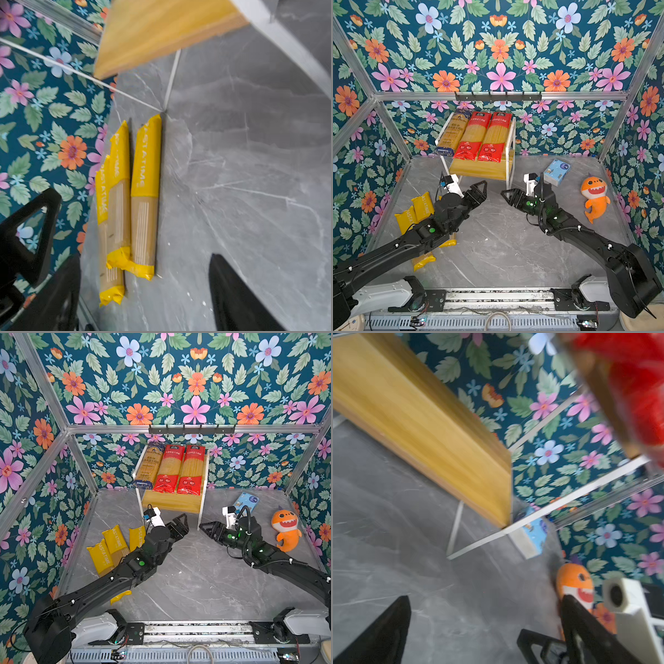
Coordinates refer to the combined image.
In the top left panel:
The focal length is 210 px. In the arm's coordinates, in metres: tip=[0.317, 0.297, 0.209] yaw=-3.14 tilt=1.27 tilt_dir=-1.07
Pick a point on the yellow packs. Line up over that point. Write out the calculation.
Yellow packs: at (140, 197)
Going straight down, the gripper lands at: (322, 268)
Gap right in the image: about -0.235 m
Gap up in the image: about 0.115 m
Image right, in the arm's axes = (cos(yaw), sin(yaw)) = (cos(-3.14), sin(-3.14)) = (-1.000, -0.002)
Image up, in the arm's axes = (-sin(yaw), cos(yaw)) = (0.002, -1.000)
Move = gap right * image right + gap up * image up = -0.235 * (-1.000, -0.002) + 0.115 * (0.002, -1.000) = (0.235, -0.115) m
Goal = tip + move = (0.317, 0.297) + (0.235, -0.115) = (0.552, 0.182) m
Distance to move = sqrt(0.235^2 + (-0.115)^2) = 0.262 m
Lined up before moving (within 0.02 m)? 0.262 >= 0.02, so no
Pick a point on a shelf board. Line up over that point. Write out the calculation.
Shelf board: at (170, 10)
Going straight down, the gripper lands at: (322, 268)
Gap right in the image: about 0.015 m (measured in the arm's xy plane; from this camera angle, the point appears left of the landing spot)
Gap up in the image: about 0.187 m
Image right, in the arm's axes = (cos(yaw), sin(yaw)) = (cos(-3.14), sin(-3.14)) = (-1.000, -0.002)
Image up, in the arm's axes = (-sin(yaw), cos(yaw)) = (0.002, -1.000)
Move = gap right * image right + gap up * image up = 0.015 * (-1.000, -0.002) + 0.187 * (0.002, -1.000) = (-0.015, -0.187) m
Goal = tip + move = (0.317, 0.297) + (-0.015, -0.187) = (0.302, 0.110) m
Distance to move = sqrt((-0.015)^2 + (-0.187)^2) = 0.188 m
Lined up before moving (within 0.02 m)? 0.188 >= 0.02, so no
